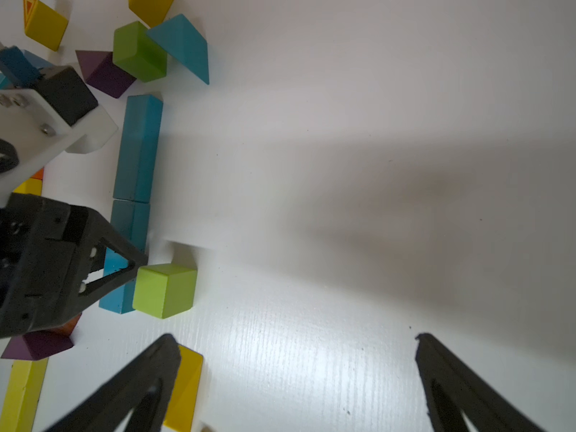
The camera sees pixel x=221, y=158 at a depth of 198 mm.
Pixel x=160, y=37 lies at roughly 190 mm from the camera.
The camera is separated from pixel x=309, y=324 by 165 mm.
